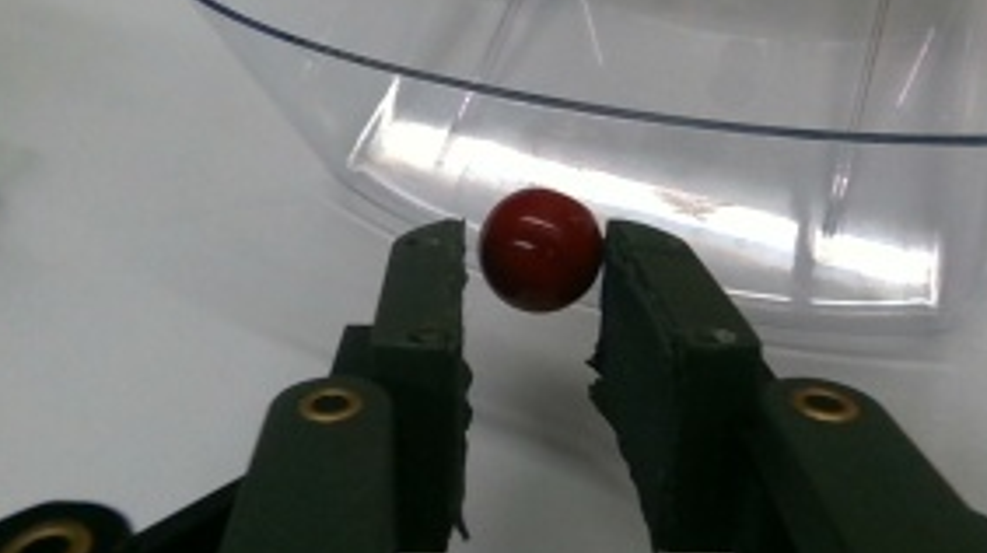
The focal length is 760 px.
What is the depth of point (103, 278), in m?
0.162
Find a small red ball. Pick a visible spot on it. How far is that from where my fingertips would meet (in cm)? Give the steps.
Where the fingertips would meet: pixel (531, 281), depth ≈ 11.2 cm
Small red ball: pixel (540, 250), depth ≈ 8.9 cm
Ahead = object depth - fingertip depth = 8.9 - 11.2 = -2.3 cm
Right of the fingertips ≈ -0.1 cm
Down from the fingertips ≈ -0.5 cm
Straight-line distance = √(ahead² + right² + down²) = √((-2.3)² + (-0.1)² + (-0.5)²) = 2.4 cm
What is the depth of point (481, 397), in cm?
13.0
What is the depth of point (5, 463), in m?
0.141
